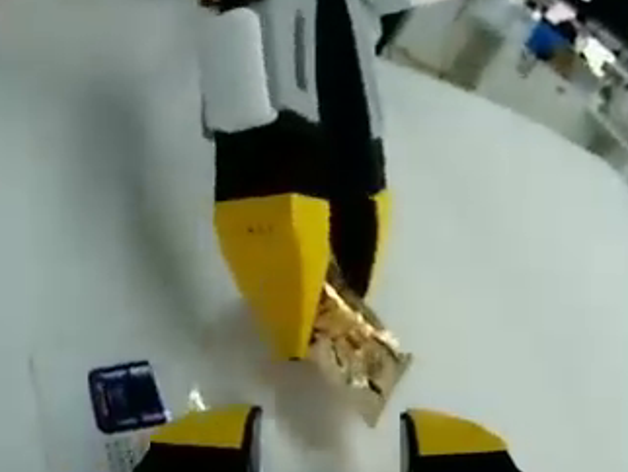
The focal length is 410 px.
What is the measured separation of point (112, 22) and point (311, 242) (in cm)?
27.9

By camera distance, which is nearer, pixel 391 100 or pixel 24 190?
pixel 24 190

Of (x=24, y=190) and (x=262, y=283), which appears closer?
(x=262, y=283)

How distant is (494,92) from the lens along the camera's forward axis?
8.055 feet

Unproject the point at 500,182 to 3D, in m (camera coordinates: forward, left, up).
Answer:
(0.359, -0.175, 0.050)

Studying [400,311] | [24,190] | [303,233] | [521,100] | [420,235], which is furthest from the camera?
[521,100]

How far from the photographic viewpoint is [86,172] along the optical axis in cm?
16.3

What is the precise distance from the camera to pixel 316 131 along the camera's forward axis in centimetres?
11.4

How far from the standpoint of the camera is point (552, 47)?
222.2 cm

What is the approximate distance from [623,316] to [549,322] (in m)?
0.147

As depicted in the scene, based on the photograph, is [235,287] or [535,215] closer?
[235,287]

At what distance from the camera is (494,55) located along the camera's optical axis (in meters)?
2.581

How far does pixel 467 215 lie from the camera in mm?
281

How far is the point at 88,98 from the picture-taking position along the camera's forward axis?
19.7 cm

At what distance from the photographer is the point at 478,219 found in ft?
0.941

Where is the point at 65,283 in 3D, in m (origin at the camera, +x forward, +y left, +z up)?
(0.127, 0.088, -0.018)

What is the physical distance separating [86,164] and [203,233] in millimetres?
65

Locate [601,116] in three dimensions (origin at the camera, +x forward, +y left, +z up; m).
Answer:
(1.959, -1.720, 0.706)

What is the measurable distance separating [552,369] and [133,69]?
0.320 meters

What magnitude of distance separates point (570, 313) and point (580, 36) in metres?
4.562

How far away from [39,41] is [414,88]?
0.378 meters

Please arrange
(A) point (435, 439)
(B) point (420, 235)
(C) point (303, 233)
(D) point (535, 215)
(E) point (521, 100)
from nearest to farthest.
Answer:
(A) point (435, 439), (C) point (303, 233), (B) point (420, 235), (D) point (535, 215), (E) point (521, 100)

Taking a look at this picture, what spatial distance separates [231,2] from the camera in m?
0.108
